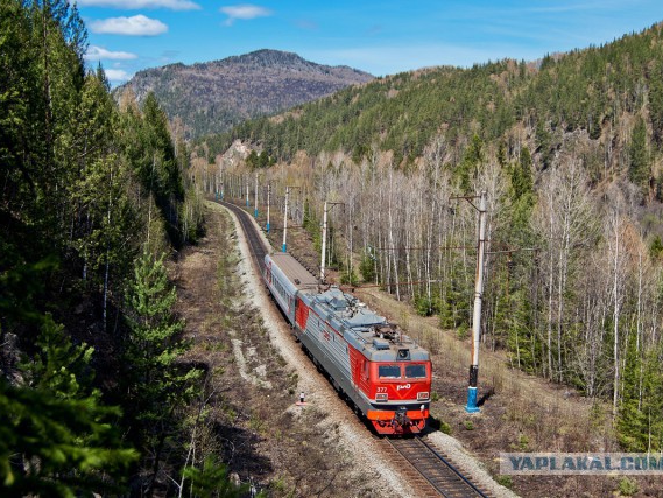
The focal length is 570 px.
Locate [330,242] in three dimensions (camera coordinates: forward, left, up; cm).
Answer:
(5703, 12, 70)

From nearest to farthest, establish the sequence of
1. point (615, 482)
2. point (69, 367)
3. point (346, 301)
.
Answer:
point (69, 367)
point (615, 482)
point (346, 301)

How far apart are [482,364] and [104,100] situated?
2644cm

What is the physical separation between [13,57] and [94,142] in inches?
212

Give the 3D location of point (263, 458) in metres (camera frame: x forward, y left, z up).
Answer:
(18.43, 2.19, -6.80)

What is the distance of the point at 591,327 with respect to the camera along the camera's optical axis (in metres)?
31.9

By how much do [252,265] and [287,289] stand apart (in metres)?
19.7

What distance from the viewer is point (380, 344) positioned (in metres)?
18.8

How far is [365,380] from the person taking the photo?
1865cm

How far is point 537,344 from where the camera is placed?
1296 inches

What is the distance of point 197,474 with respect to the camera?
517 cm

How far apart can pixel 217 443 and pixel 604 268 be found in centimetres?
2441

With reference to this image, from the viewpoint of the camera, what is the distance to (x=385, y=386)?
1819 centimetres

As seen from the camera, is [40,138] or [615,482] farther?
[40,138]

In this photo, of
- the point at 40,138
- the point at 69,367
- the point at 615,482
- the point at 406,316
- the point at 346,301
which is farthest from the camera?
the point at 406,316

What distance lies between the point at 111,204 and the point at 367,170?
5734 cm

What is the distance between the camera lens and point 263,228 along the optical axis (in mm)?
75154

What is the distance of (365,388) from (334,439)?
208 centimetres

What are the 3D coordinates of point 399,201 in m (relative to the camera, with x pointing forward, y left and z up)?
(53.11, -6.29, 4.45)

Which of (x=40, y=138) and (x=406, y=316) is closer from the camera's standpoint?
(x=40, y=138)

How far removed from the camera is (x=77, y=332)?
70.0 feet

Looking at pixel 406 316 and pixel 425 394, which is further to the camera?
pixel 406 316

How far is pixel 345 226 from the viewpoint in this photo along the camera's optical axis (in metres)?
64.5
